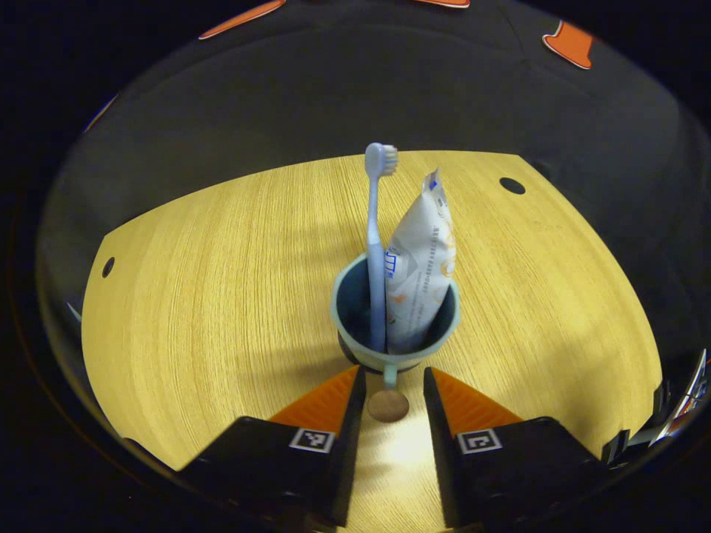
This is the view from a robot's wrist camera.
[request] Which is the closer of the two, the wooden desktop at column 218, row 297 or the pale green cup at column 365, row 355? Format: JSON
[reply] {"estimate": "pale green cup"}
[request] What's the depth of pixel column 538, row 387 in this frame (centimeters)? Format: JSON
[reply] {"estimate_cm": 18.1}
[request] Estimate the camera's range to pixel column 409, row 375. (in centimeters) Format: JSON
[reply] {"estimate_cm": 20.9}
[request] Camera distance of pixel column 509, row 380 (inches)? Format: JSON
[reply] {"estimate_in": 7.6}
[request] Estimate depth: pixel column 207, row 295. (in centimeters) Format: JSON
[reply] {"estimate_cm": 27.4}
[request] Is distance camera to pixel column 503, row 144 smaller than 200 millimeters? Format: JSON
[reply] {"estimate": false}
